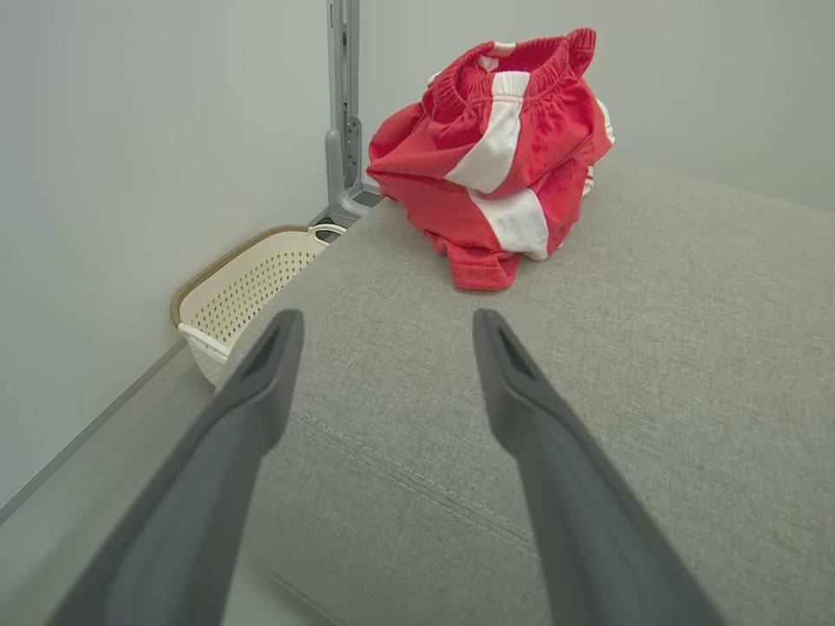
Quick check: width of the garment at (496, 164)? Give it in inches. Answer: Maybe 6.1 in.
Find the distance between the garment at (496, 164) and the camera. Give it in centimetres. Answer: It's 26.0 cm away.
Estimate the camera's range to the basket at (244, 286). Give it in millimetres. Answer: About 716 mm from the camera.
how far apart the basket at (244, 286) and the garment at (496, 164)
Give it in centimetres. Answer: Estimated: 54.5 cm.
